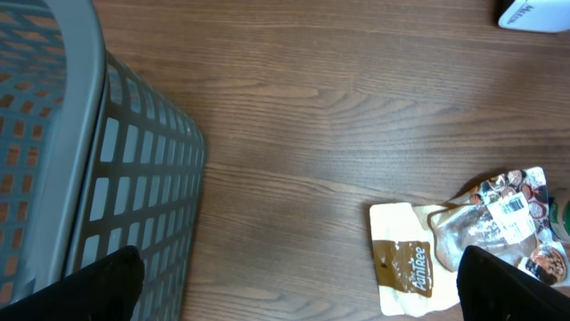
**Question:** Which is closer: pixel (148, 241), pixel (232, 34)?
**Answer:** Pixel (148, 241).

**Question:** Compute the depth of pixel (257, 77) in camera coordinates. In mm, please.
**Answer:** Around 412 mm.

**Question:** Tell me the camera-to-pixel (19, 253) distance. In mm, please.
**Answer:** Around 388 mm.

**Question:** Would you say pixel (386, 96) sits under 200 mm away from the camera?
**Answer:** No.

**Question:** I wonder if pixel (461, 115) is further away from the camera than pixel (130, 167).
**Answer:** Yes.

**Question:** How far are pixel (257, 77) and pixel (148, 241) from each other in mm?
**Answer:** Around 263 mm.

